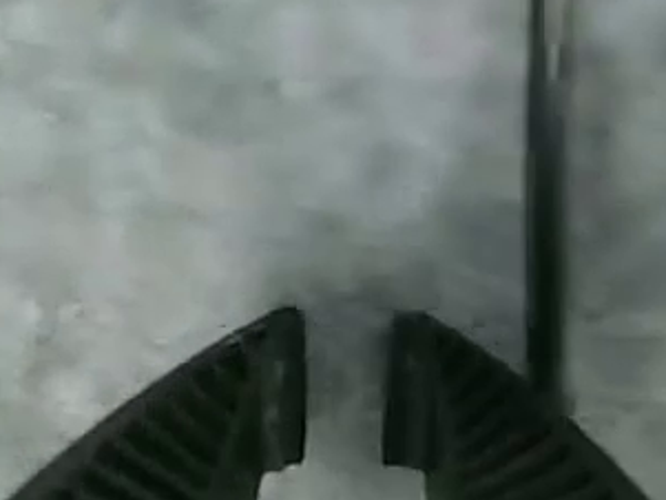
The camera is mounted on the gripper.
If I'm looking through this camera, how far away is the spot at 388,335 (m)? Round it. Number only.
0.12

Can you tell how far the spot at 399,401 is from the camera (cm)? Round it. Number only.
11

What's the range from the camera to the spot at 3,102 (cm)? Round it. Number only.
11

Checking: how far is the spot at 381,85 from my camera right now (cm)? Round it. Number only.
11

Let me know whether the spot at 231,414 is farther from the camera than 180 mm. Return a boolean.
False

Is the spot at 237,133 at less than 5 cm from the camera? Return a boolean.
False

